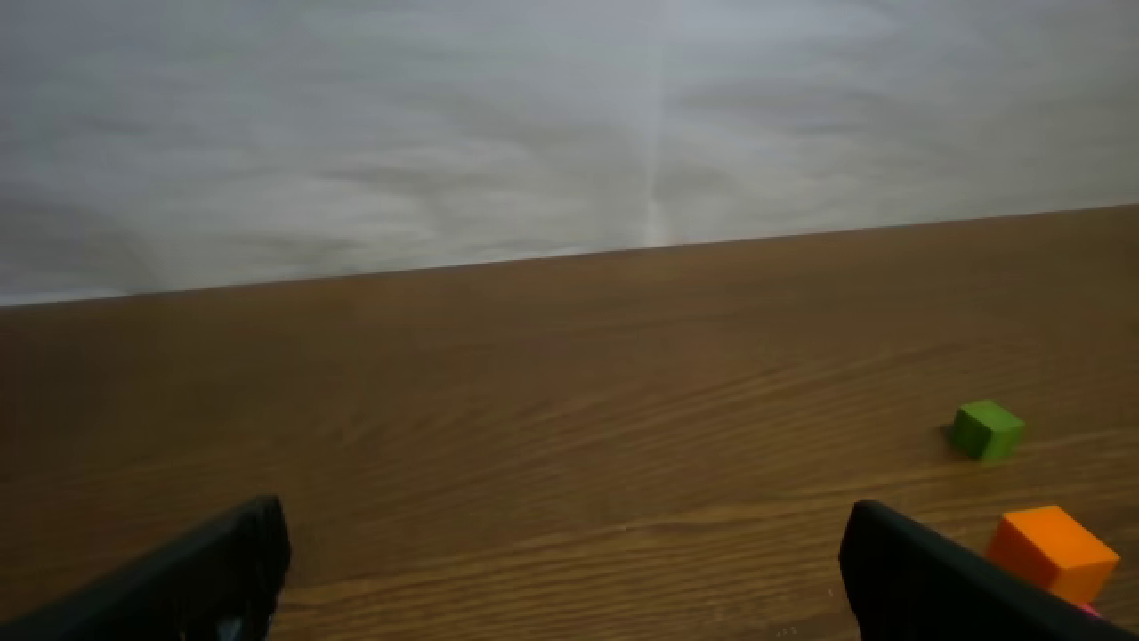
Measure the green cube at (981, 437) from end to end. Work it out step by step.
True size ≈ 4.0 cm
Opposite edges: (970, 458), (999, 405)
Apparent size = sqrt((999 - 970)^2 + (458 - 405)^2) = 60 px
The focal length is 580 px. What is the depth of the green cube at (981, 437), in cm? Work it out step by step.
Depth = focal length * true size / apparent size = 580 * 4.0 / 60 = 38.7 cm
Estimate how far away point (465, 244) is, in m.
0.63
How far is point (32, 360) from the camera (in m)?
0.47
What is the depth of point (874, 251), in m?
0.67
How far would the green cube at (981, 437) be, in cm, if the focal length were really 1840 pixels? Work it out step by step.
Depth = focal length * true size / apparent size = 1840 * 4.0 / 60 = 122.7 cm
